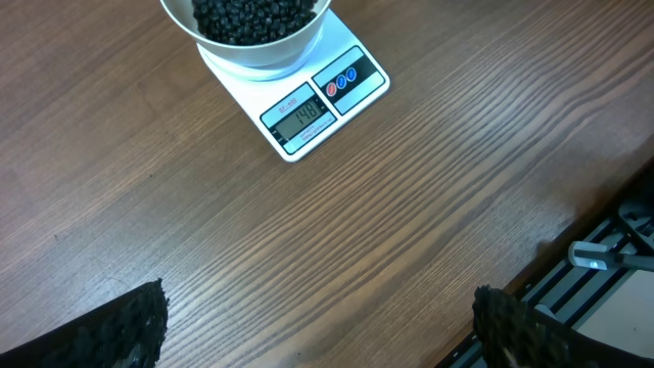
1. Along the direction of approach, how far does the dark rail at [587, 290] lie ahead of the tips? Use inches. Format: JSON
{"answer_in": 7.8}
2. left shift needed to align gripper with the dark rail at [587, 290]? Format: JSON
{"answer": false}
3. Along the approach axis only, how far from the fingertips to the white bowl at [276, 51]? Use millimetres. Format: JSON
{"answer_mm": 256}
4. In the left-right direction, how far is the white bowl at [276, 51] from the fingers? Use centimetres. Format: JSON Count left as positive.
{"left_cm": 4.7}
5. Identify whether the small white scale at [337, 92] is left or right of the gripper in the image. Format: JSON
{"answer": "right"}
